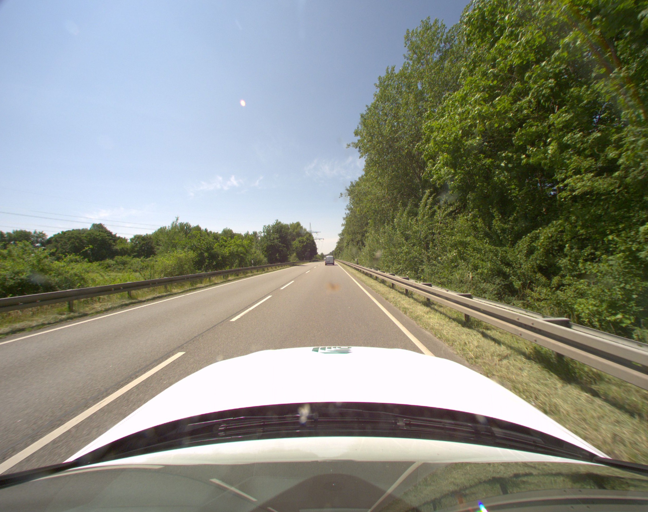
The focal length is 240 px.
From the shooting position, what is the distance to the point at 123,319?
625 centimetres

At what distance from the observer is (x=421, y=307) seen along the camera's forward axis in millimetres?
6494

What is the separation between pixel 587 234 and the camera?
6.66 metres

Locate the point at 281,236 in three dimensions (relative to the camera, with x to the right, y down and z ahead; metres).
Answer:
(-9.21, -3.41, 47.44)

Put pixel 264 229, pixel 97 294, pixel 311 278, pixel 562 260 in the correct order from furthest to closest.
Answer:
pixel 264 229 → pixel 311 278 → pixel 97 294 → pixel 562 260

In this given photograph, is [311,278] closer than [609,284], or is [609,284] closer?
[609,284]

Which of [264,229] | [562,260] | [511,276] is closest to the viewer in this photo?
[562,260]

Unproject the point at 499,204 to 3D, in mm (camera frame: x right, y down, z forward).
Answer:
(6597, -1905, 9356)

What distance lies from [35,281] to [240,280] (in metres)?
9.11

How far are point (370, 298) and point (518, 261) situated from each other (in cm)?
459

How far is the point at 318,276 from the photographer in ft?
62.1

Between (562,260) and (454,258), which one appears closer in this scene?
(562,260)

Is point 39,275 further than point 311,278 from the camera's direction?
No

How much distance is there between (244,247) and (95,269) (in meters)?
15.9

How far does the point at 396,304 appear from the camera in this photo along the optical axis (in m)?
7.46

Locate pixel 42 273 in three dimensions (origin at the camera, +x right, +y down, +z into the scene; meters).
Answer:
(-12.28, 0.80, 10.40)

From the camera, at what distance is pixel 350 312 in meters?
6.69

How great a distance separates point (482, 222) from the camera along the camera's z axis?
11.7 m

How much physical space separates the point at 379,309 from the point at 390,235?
10192mm

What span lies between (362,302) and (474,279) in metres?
4.36

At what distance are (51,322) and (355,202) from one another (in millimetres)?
18831

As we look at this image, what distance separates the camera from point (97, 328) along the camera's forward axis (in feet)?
18.1

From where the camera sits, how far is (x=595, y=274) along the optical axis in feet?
17.5
